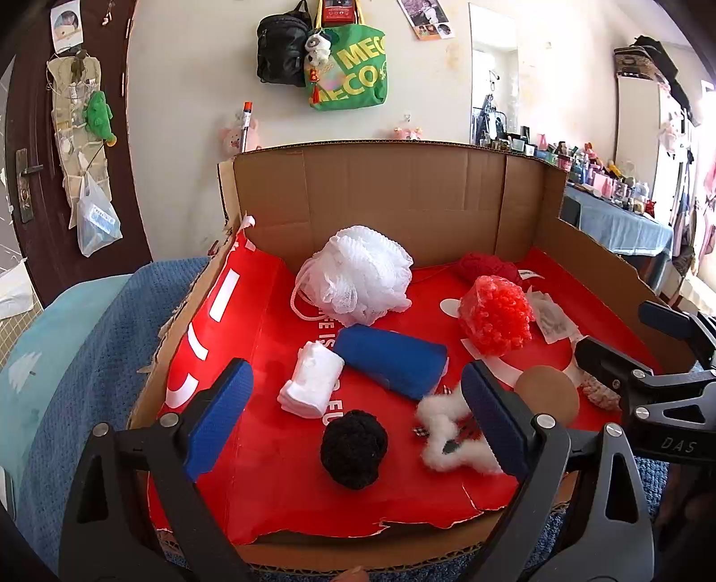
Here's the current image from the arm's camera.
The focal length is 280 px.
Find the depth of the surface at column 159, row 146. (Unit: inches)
Around 38 in.
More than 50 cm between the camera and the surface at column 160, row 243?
yep
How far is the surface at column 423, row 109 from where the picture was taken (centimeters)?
Approximately 106 cm.
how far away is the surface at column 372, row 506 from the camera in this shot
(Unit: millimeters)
About 101 mm.
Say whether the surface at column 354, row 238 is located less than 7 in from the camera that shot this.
nope
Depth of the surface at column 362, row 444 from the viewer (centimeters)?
11 cm, roughly.
